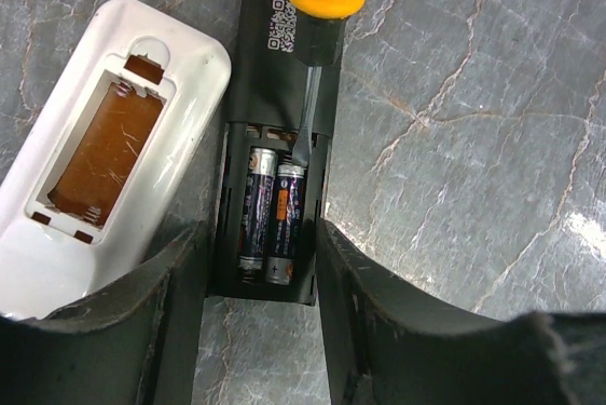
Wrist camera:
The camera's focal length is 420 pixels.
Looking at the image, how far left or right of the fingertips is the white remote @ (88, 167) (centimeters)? 5.6 centimeters to the left.
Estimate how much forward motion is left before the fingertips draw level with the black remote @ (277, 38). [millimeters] 52 millimeters.
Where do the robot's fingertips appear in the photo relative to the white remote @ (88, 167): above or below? Below.
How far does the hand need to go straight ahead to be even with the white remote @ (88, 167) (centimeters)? 1.1 centimeters.
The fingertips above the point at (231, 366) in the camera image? Yes.
